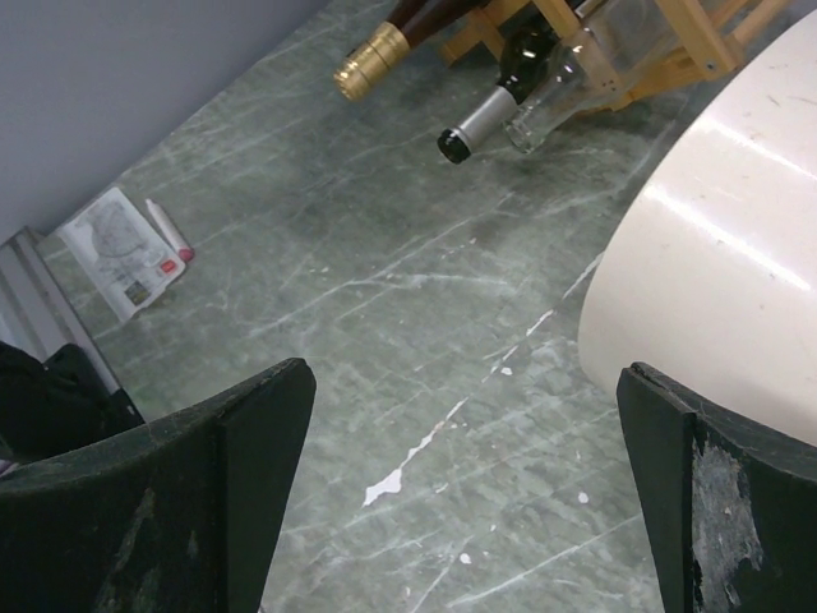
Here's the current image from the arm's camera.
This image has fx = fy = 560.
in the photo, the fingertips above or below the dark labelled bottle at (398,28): below
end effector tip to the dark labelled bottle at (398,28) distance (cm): 37
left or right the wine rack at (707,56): right
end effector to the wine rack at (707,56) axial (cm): 25
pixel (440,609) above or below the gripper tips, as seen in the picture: below
